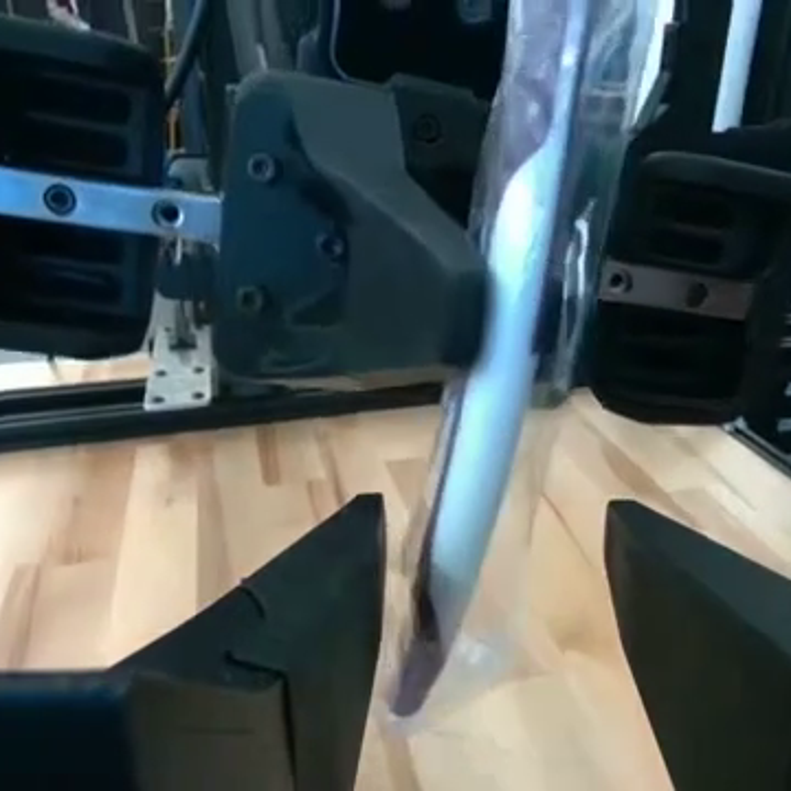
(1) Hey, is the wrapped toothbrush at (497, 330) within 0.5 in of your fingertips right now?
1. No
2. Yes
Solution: 1
